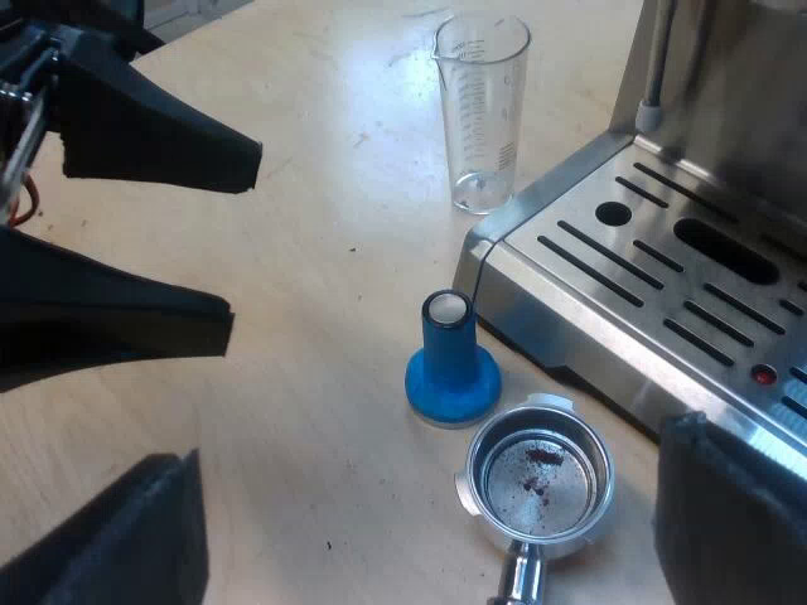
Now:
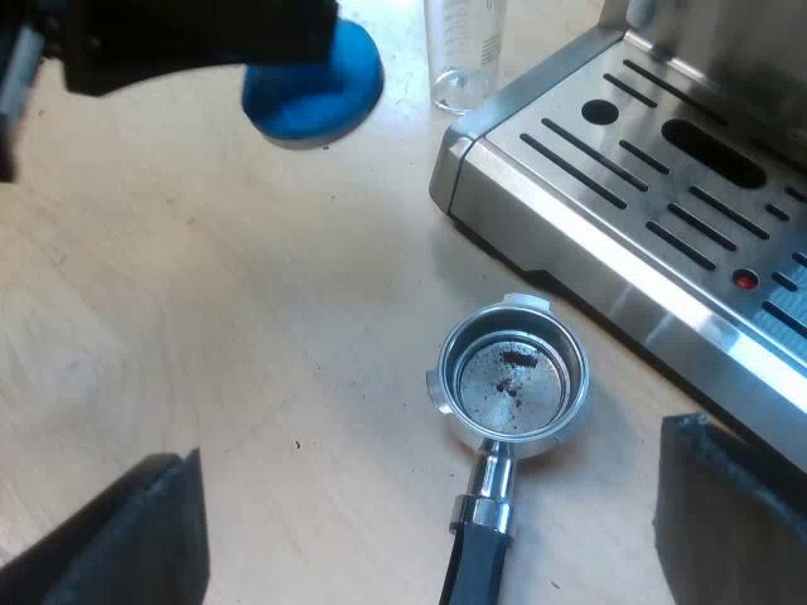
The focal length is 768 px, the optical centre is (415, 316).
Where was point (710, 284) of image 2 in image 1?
[729, 380]
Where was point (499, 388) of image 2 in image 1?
[526, 487]
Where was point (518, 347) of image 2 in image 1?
[544, 445]
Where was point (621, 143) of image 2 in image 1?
[634, 242]
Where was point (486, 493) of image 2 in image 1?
[517, 595]
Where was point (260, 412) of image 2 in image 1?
[292, 513]
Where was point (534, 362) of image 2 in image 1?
[559, 460]
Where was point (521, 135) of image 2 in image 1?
[539, 237]
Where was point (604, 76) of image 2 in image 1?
[616, 179]
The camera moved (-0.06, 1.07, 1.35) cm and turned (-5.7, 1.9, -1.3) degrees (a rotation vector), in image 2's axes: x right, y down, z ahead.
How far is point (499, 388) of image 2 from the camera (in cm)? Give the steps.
Match in image 1: (526, 487)
Lens distortion: small
Without the rotation = (526, 487) rotated by (5.7, -1.9, 1.3) degrees = (495, 410)
Parallax in y = 410 − 388 = 22 px
Pixels from centre = 410 − 316 = 94 px
Depth = (focal length × move down − pixels from centre × move ahead) ÷ parallax = (768 × 1.07 − 94 × 1.35) ÷ 22 = (821.76 − 126.9) ÷ 22 = 694.86 ÷ 22 = 31.6 cm
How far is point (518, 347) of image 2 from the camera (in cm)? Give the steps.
Match in image 1: (544, 445)
Lens distortion: small
Without the rotation = (544, 445) rotated by (5.7, -1.9, 1.3) degrees = (515, 370)
Parallax in y = 370 − 347 = 23 px
Pixels from centre = 370 − 316 = 54 px
Depth = (focal length × move down − pixels from centre × move ahead) ÷ parallax = (768 × 1.07 − 54 × 1.35) ÷ 23 = (821.76 − 72.9) ÷ 23 = 748.86 ÷ 23 = 32.6 cm
